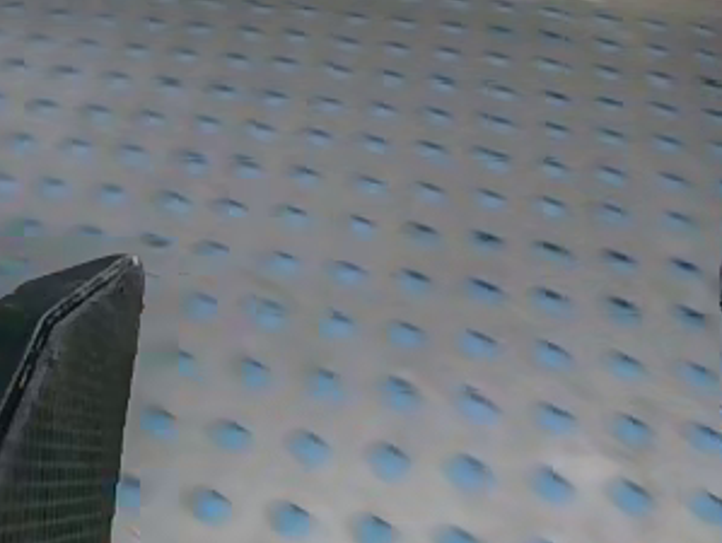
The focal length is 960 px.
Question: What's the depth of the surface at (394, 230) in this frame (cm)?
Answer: 22.2 centimetres.

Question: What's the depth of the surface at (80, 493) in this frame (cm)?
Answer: 8.2 centimetres.

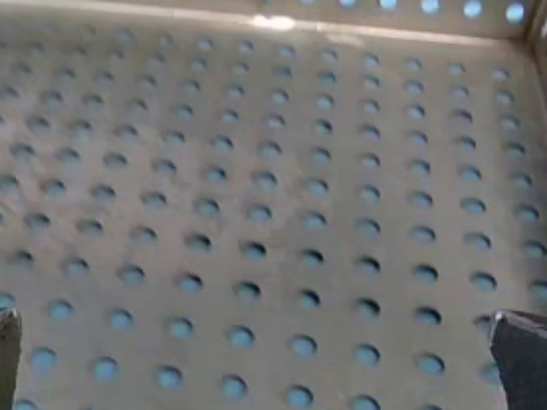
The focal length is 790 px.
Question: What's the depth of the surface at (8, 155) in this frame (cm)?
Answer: 23.5 centimetres.

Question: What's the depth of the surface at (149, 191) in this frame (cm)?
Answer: 22.8 centimetres.

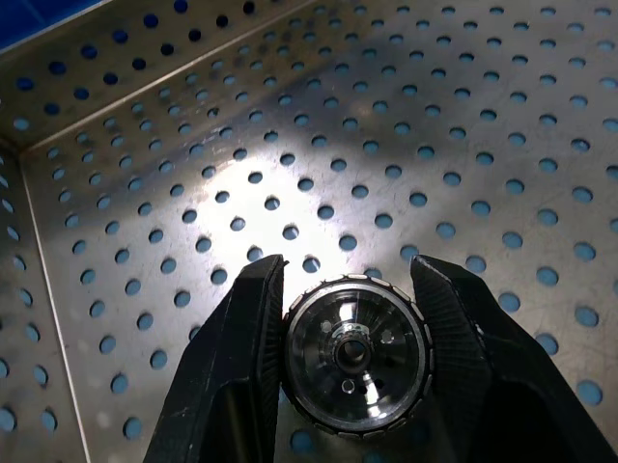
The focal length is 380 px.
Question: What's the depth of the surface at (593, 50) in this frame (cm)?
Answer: 16.3 centimetres.

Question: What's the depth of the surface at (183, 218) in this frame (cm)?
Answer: 15.5 centimetres.

